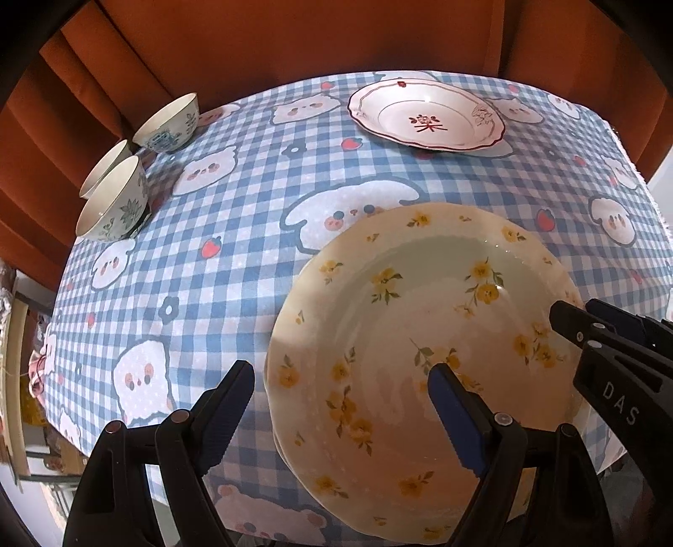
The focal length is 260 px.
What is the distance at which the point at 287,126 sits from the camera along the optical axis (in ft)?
0.93

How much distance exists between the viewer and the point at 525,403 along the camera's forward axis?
12.2 centimetres

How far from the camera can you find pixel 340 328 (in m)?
0.14

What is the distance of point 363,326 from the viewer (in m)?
0.15

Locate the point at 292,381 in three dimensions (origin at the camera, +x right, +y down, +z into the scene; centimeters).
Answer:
(-2.4, 4.5, 12.7)

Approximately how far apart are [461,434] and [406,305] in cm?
9.4

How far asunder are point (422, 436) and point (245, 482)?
132mm

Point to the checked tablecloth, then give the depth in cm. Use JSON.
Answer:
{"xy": [236, 252], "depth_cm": 21.6}

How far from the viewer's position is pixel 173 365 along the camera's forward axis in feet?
0.61

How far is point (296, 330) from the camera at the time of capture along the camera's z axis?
137mm

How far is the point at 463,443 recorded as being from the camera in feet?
0.23

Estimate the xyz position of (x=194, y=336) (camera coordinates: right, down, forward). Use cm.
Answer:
(-12.2, 3.6, 19.2)

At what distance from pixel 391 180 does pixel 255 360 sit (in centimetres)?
19.4

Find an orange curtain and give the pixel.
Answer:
(252, 38)

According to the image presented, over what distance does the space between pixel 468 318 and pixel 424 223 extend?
0.07 metres

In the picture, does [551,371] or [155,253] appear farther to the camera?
[155,253]

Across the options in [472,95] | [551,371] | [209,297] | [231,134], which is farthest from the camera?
[231,134]

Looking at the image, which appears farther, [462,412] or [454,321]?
[454,321]

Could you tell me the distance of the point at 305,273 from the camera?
0.15 m
